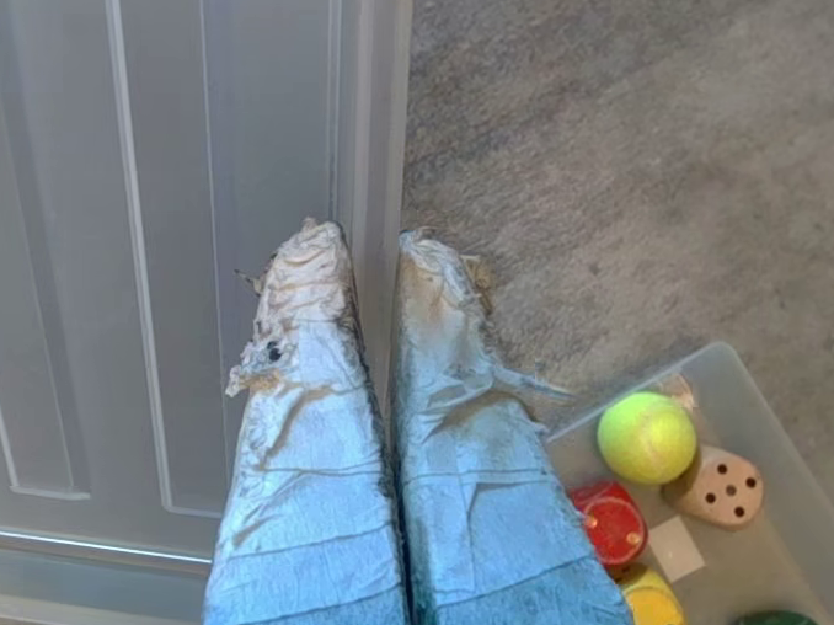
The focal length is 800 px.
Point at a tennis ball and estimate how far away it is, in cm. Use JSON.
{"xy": [646, 426], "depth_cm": 54.4}
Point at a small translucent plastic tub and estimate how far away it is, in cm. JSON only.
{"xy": [782, 565], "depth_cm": 59.3}
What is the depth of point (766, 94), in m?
0.65
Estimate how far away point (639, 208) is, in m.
0.63
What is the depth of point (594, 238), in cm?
63.1
